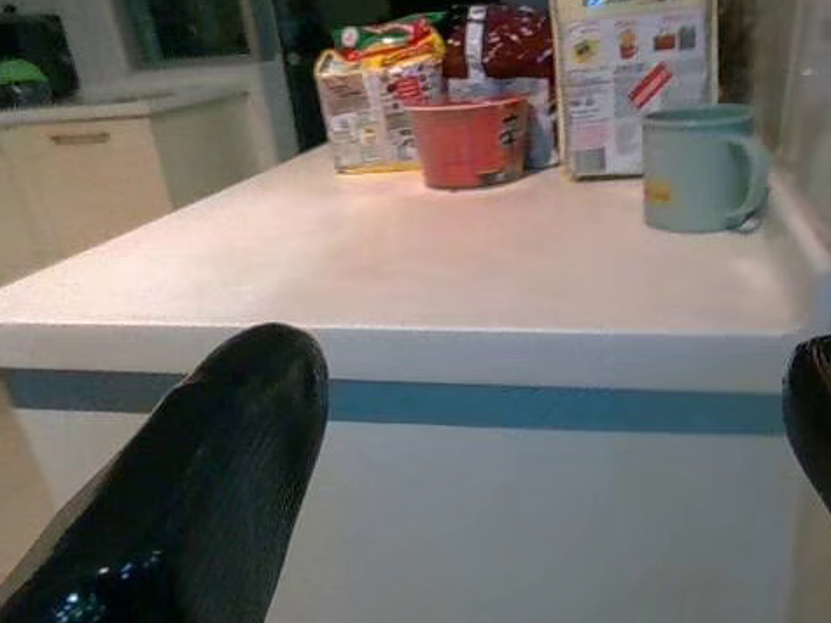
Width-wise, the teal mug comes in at 89 millimeters.
